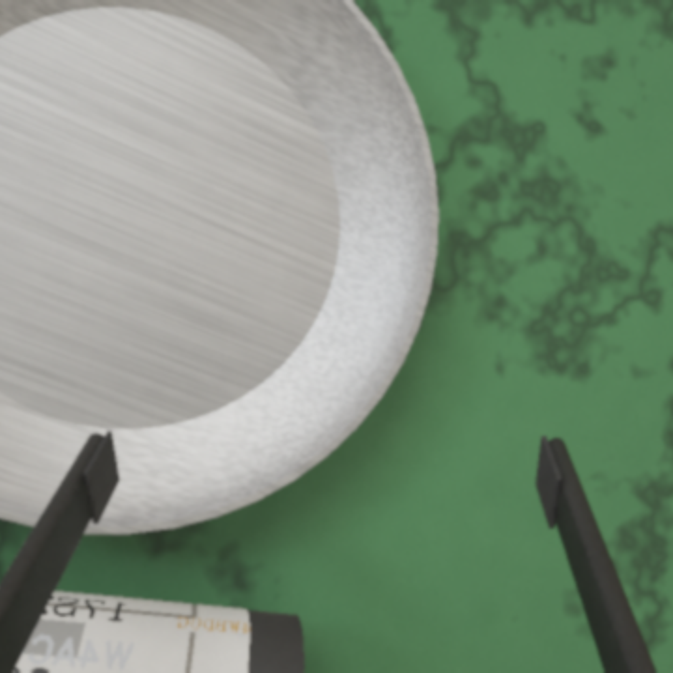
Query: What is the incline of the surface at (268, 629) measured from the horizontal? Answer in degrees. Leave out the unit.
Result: 74
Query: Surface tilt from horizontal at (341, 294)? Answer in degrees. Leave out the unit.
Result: 28
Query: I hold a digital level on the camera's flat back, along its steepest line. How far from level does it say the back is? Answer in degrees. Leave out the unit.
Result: 11
